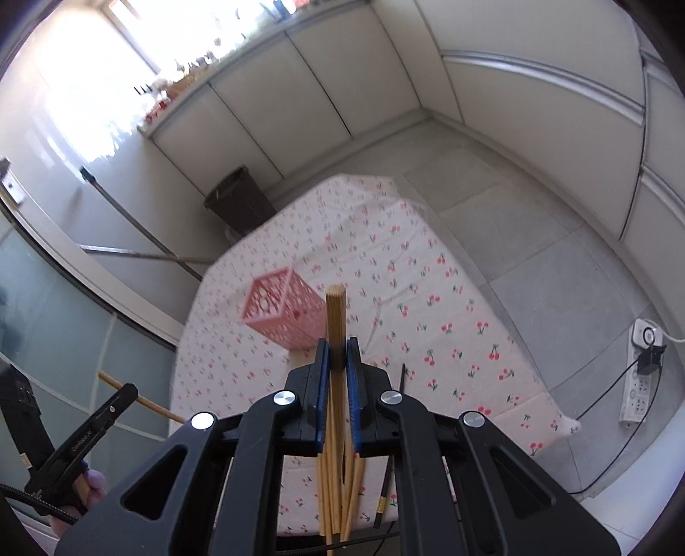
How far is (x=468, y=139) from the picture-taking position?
90.2 cm

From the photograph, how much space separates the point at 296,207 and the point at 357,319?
37.3cm

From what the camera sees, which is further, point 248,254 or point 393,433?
point 248,254

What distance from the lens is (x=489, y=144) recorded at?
786mm

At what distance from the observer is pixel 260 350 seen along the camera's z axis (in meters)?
0.423

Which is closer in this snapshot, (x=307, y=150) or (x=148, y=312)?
(x=148, y=312)

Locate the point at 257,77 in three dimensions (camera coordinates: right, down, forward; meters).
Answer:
(-0.354, -0.900, 0.858)

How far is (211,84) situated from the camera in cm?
82.1

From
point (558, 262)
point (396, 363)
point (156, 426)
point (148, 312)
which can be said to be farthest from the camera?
point (148, 312)

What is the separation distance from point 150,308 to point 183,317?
242 mm

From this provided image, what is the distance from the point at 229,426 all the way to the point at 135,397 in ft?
0.715

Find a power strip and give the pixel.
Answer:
(634, 406)

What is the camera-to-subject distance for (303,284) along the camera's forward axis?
35.1 cm

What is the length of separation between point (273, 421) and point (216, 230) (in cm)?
132.9

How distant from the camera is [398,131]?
1.186 meters

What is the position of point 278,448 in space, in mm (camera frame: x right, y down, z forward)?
(-16, 44, 59)

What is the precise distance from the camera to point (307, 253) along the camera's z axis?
19.40 inches

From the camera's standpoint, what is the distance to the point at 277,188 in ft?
4.292
